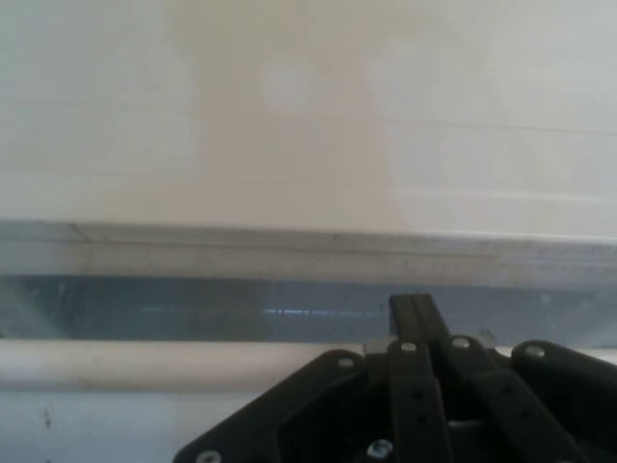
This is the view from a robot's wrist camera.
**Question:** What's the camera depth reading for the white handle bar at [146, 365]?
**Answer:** 0.208 m.

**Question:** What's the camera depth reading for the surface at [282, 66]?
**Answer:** 0.256 m.

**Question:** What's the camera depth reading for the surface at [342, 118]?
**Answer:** 0.247 m.

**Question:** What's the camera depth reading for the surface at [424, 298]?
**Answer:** 0.172 m.

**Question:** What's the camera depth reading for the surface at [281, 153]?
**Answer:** 0.236 m.

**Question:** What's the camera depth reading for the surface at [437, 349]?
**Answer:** 0.141 m.

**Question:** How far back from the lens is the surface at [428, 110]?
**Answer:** 0.253 m.

